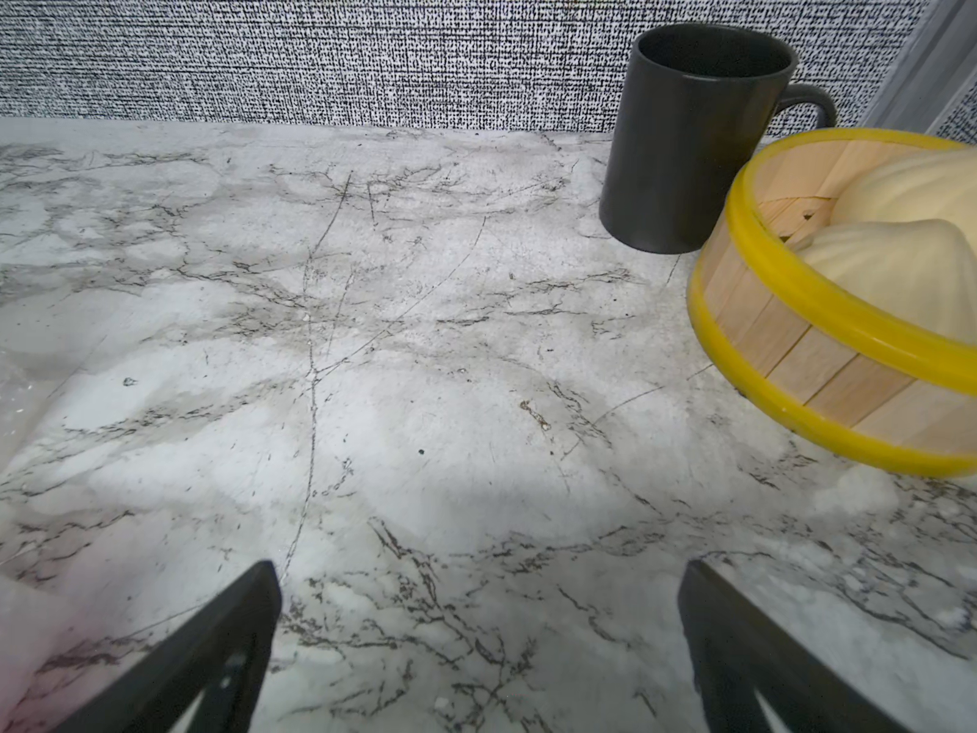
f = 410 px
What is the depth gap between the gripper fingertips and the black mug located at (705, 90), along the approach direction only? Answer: 17.2 centimeters.
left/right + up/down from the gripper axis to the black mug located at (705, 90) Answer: It's 10.8 centimeters right and 10.7 centimeters up.
